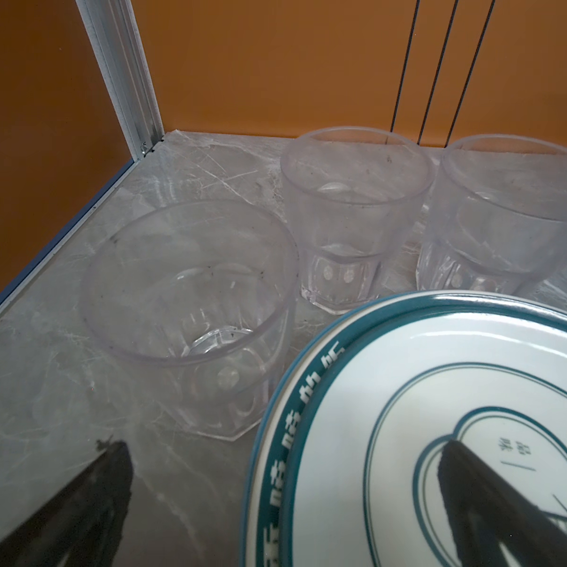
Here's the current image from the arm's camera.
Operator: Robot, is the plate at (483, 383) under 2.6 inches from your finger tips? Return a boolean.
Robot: False
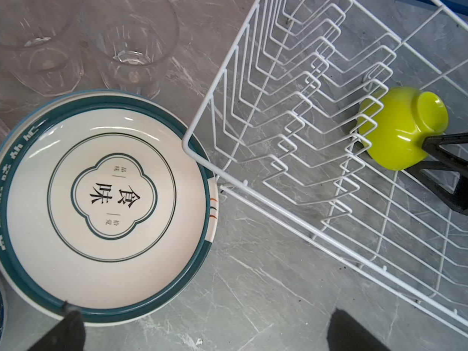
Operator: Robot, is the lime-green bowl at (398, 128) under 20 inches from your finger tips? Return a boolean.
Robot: True
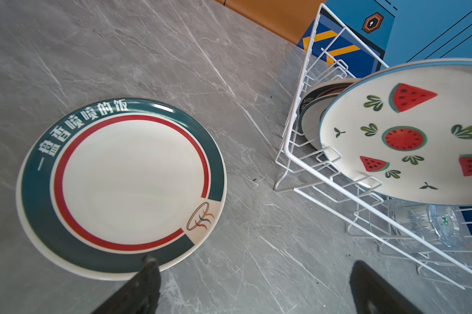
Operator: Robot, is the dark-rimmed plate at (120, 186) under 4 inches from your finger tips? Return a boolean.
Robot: False
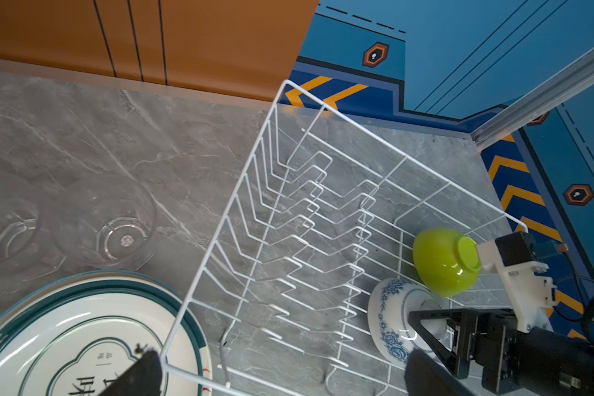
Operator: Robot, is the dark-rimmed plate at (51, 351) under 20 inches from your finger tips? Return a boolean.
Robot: True
